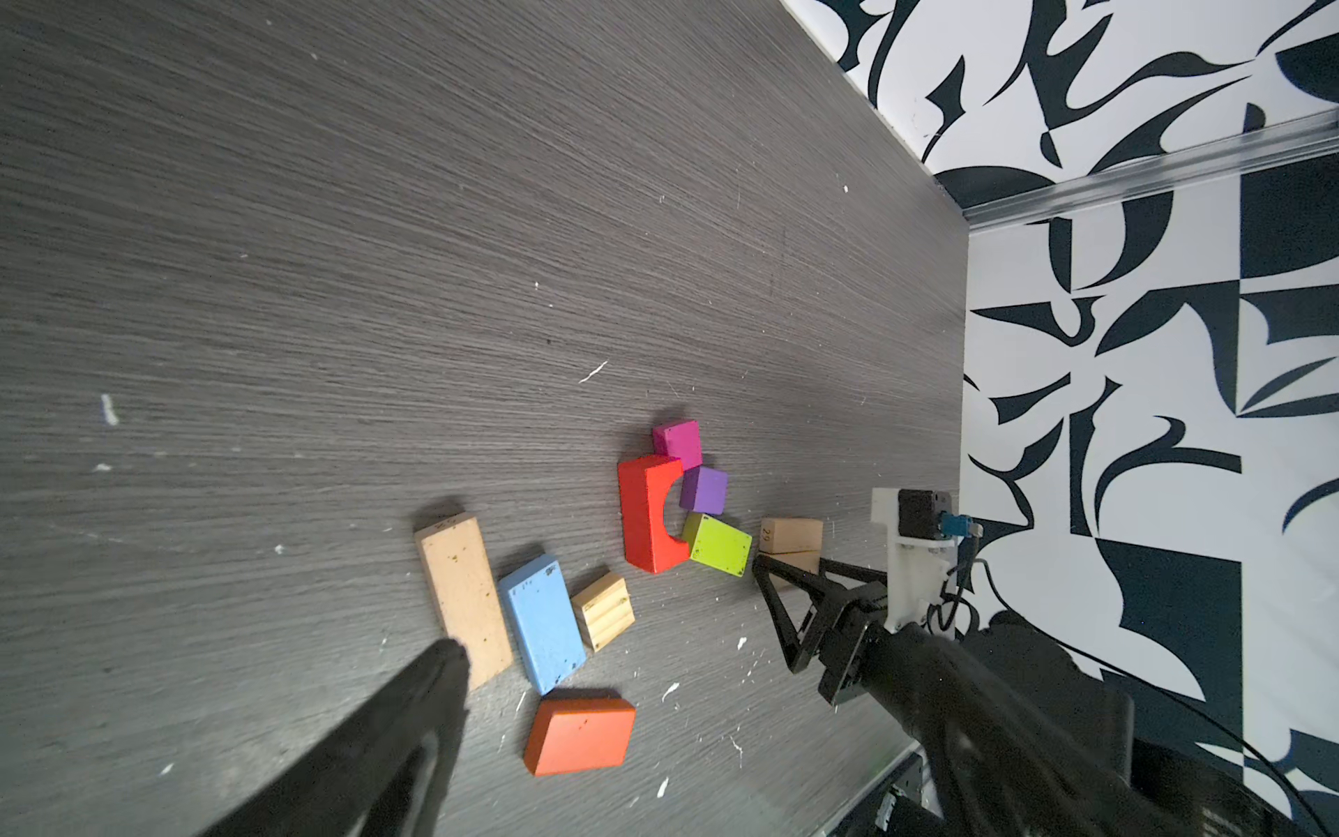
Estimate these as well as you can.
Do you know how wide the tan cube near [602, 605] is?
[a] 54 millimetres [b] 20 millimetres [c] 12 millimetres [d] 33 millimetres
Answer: [d]
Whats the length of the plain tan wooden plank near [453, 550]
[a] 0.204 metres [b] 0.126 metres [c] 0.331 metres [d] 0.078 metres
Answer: [d]
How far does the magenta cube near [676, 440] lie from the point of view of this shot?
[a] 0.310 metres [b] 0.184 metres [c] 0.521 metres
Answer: [a]
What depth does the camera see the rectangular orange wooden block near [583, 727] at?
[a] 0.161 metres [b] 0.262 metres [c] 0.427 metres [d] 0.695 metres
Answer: [b]
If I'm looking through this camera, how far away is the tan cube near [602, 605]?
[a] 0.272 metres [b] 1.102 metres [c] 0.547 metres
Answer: [a]
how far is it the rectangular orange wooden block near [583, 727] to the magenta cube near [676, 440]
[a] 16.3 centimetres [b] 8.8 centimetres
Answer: [a]
